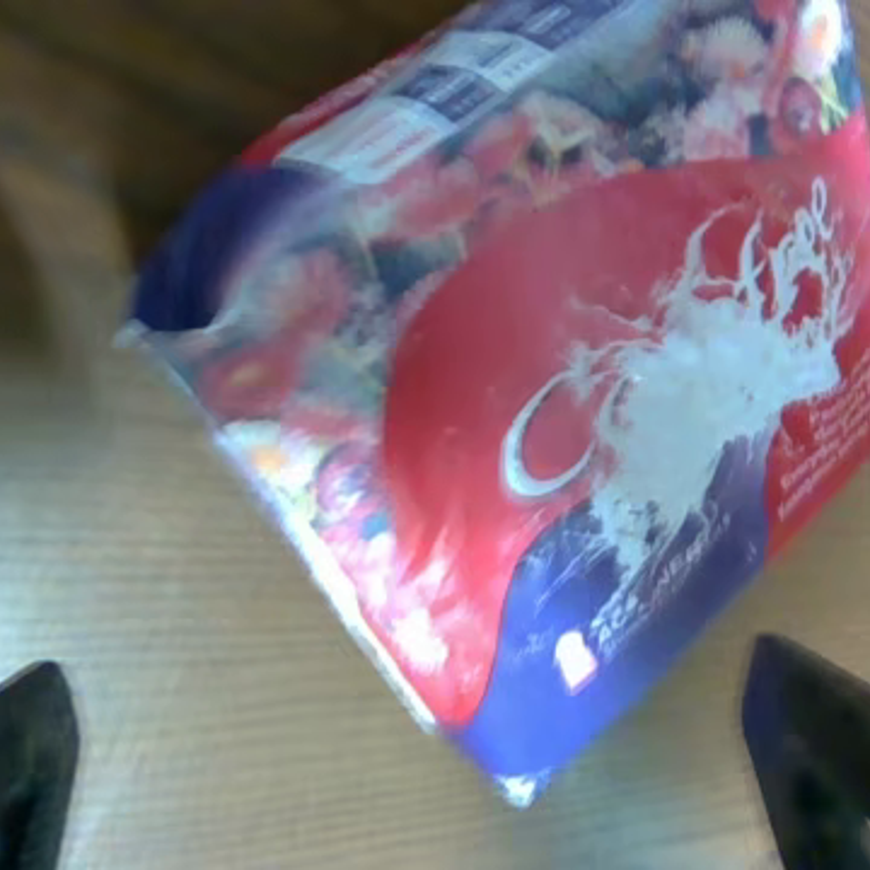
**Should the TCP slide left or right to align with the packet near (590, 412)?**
Right

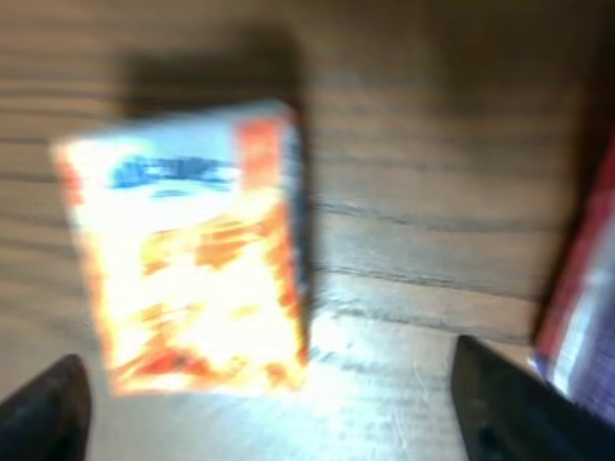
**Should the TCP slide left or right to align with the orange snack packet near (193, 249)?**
Left

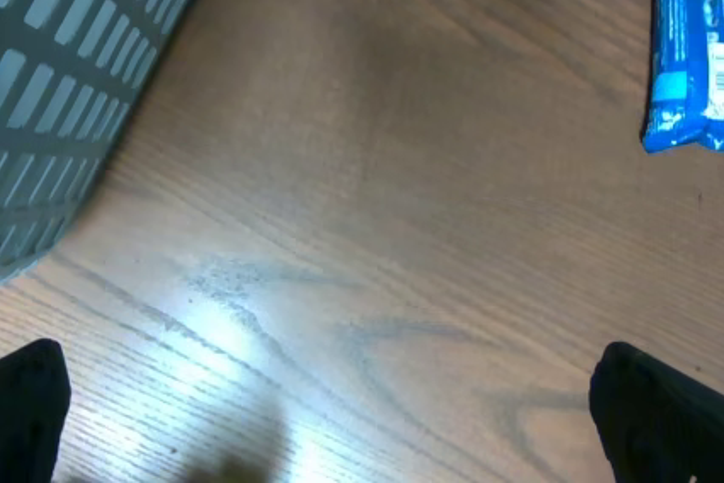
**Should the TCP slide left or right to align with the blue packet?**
Right

